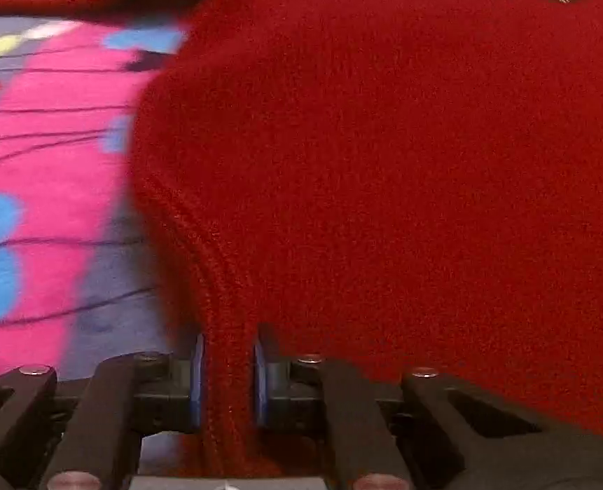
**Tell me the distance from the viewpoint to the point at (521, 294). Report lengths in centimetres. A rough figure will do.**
17 centimetres

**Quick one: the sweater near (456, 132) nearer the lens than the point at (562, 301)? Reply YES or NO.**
NO

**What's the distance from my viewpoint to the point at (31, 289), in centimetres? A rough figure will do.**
17 centimetres

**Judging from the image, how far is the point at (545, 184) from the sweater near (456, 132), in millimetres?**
45 millimetres

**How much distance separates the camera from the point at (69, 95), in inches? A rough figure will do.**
10 inches

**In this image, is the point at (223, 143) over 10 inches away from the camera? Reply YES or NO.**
NO

